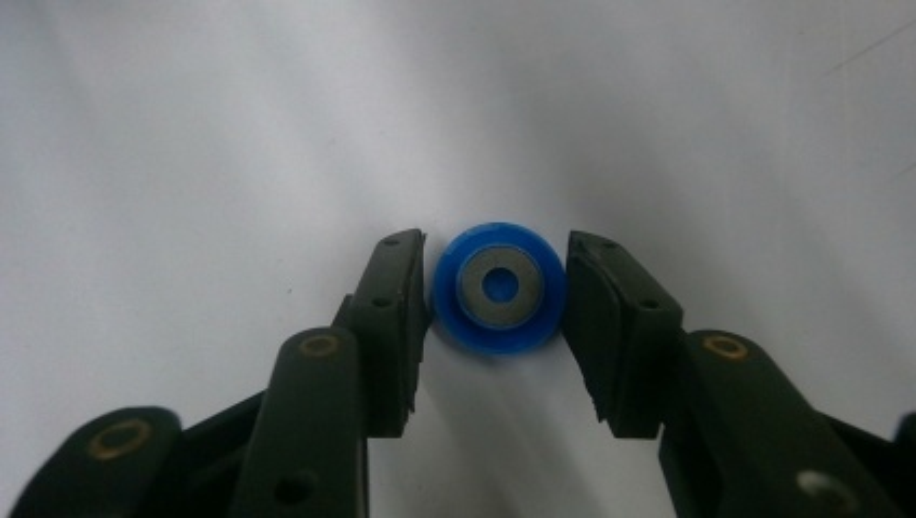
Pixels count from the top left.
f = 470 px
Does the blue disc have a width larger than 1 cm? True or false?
True.
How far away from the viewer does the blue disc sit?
9.3 cm.
